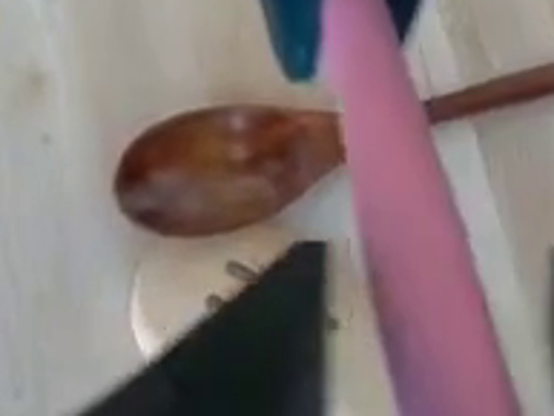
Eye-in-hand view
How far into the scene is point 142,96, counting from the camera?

about 31.1cm

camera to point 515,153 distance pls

about 32.8cm

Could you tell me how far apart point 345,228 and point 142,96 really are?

about 8.1cm

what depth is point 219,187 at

about 29.4cm

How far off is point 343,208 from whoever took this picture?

about 31.7cm

